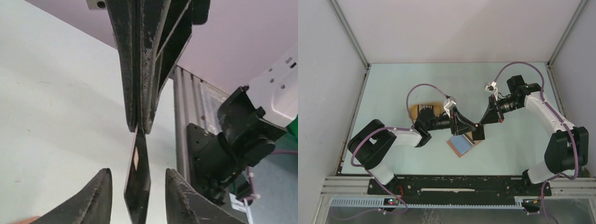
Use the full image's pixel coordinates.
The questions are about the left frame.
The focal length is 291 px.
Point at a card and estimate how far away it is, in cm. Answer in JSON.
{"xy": [140, 182], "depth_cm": 13.5}
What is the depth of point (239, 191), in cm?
50.0
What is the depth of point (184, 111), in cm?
57.7
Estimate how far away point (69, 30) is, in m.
0.558
